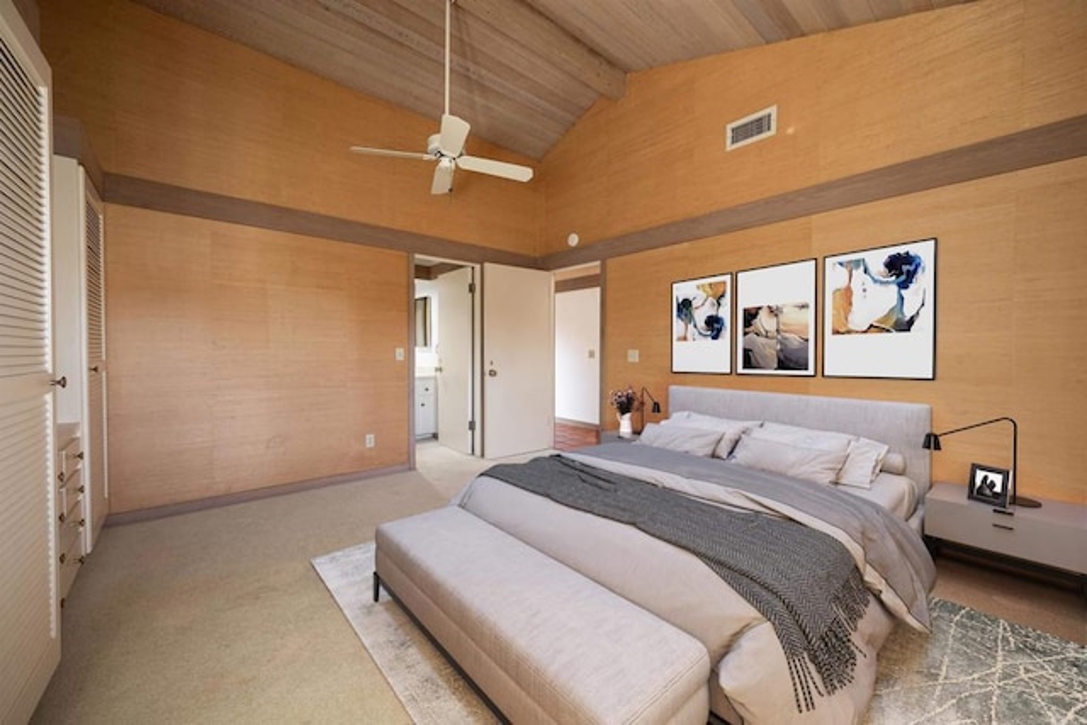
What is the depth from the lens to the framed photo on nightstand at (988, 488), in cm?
246.5
